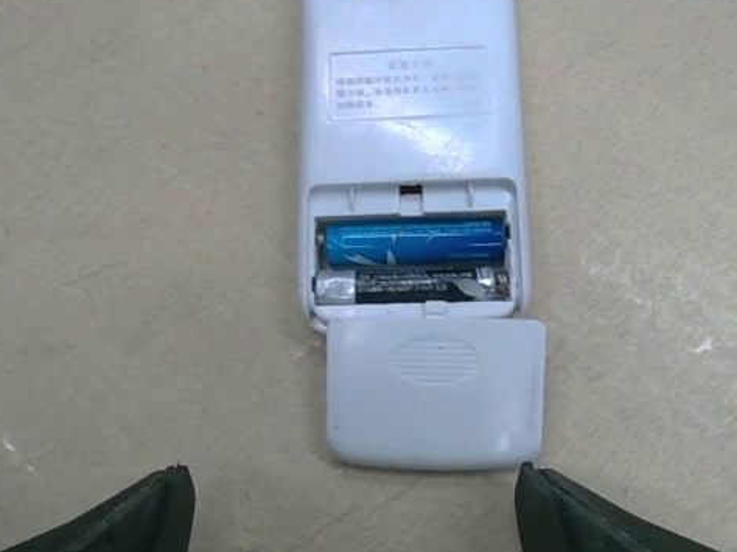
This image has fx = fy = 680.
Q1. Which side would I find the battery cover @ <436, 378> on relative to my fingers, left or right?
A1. right

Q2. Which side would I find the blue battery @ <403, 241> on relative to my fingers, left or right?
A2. right

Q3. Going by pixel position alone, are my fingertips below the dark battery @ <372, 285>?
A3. yes

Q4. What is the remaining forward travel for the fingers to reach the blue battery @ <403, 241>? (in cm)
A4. 4.7

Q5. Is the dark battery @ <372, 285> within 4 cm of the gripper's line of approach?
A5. yes

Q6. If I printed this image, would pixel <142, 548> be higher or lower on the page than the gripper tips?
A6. lower

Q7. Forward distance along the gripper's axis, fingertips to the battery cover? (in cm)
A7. 1.7

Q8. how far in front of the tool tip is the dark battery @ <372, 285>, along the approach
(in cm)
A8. 3.8

